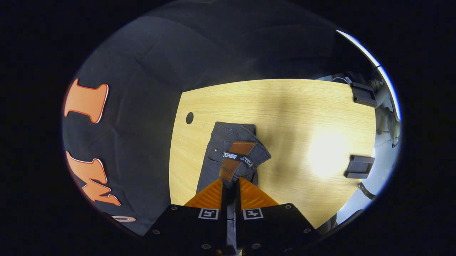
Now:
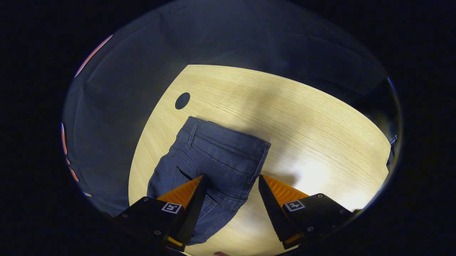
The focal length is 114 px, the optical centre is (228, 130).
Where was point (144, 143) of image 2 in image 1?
[175, 154]
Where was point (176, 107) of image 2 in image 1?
[188, 123]
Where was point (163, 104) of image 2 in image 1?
[178, 124]
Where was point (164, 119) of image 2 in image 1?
[183, 134]
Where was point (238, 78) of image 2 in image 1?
[216, 93]
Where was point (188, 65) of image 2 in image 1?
[182, 93]
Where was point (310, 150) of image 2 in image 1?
[266, 118]
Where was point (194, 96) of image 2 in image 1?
[196, 113]
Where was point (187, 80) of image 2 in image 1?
[187, 104]
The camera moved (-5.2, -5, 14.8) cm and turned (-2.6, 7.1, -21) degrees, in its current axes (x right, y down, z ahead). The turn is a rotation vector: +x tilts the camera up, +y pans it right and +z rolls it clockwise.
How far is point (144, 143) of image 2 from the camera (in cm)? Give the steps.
In image 1: (175, 154)
Lens distortion: too large to triangulate
Depth by eye ≈ 30.6 cm
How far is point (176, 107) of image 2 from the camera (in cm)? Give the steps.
In image 1: (188, 123)
Lens distortion: too large to triangulate
Depth by eye ≈ 27.9 cm
